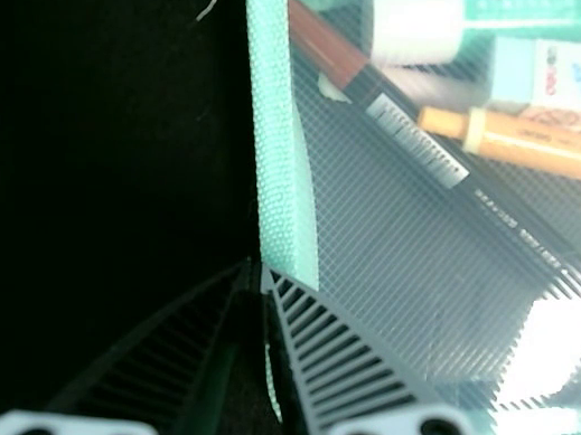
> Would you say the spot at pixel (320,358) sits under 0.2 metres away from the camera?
yes
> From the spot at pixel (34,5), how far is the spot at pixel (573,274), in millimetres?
179 millimetres
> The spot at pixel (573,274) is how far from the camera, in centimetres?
15.4 centimetres
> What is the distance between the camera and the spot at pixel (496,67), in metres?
0.145 metres
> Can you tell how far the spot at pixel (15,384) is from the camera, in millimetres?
159 millimetres
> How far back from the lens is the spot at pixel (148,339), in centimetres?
10.1 centimetres
